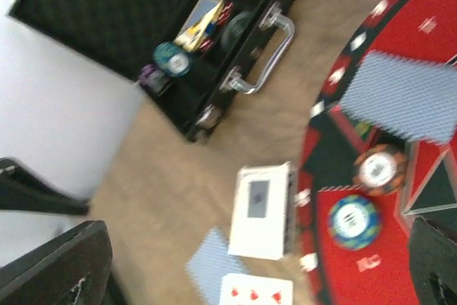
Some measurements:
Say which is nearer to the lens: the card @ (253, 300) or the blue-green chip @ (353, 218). blue-green chip
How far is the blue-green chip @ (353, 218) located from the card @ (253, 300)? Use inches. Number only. 5.4
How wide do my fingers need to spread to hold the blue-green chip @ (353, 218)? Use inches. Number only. 1.8
